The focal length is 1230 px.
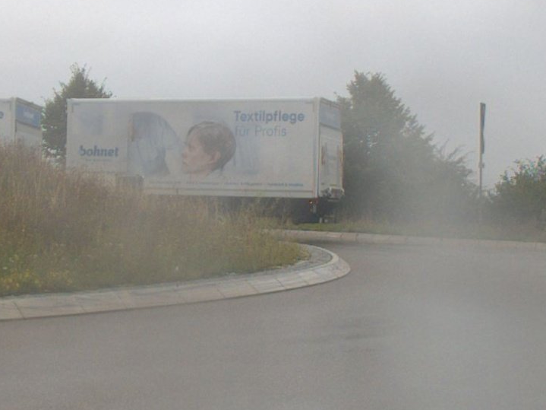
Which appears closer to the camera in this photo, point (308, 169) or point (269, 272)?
point (269, 272)

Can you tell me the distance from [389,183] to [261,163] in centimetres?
1078

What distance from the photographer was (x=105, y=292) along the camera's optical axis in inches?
539

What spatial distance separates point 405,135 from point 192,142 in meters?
13.1

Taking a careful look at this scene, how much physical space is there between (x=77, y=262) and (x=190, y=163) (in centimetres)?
1840

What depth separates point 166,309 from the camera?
43.4 ft

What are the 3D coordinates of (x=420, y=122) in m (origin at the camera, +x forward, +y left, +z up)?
(44.19, -5.20, 2.81)

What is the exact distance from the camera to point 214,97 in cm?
3319

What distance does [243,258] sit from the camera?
56.9 ft

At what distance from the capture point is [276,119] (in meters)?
32.6

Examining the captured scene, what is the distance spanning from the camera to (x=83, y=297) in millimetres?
12827

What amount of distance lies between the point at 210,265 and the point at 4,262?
3.24 metres

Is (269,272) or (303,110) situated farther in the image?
(303,110)

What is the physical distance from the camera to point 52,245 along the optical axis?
1400 centimetres

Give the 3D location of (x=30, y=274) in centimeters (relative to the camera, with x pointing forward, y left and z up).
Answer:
(1355, 271, -75)

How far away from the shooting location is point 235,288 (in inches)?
583

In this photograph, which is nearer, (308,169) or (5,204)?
(5,204)

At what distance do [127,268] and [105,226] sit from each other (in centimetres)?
248

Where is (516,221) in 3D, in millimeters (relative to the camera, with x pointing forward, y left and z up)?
(36611, -7044, -460)

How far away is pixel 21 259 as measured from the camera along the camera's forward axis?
13789mm

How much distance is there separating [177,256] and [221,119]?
667 inches
